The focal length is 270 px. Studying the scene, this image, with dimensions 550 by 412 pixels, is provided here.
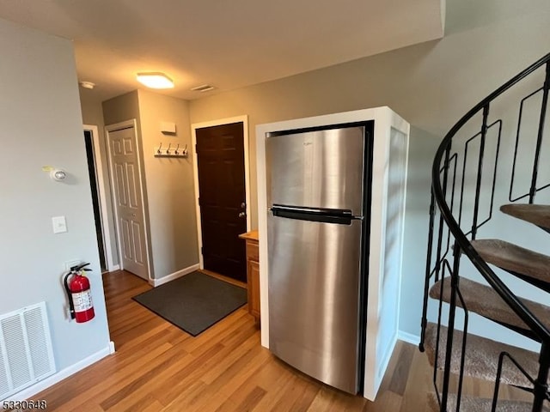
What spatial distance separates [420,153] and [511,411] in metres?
1.63

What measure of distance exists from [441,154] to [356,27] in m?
1.12

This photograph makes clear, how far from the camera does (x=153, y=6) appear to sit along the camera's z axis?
153 cm

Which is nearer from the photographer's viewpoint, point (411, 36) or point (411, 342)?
point (411, 36)

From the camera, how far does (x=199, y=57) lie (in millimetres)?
2227

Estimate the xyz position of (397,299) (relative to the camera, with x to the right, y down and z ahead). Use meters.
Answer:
(1.05, 0.80, 2.27)

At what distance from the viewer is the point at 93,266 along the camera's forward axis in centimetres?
209

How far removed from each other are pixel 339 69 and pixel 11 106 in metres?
2.44

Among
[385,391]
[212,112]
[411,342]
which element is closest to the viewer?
[385,391]

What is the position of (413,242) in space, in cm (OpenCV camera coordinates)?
(116, 30, 221)

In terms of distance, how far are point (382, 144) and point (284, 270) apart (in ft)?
3.54

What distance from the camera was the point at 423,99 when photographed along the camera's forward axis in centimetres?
205

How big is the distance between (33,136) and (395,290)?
9.44ft

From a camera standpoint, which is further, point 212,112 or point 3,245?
point 212,112

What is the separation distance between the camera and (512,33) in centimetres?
171

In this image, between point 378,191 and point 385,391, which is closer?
point 378,191

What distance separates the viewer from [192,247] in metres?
3.92

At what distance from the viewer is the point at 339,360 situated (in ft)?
5.83

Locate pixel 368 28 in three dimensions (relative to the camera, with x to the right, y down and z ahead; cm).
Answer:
(64, -122, 183)

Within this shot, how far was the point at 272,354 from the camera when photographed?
7.32 ft

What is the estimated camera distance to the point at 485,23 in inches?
70.1

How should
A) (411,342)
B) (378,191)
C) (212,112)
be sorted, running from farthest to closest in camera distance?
(212,112) → (411,342) → (378,191)

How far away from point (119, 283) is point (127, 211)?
98 cm
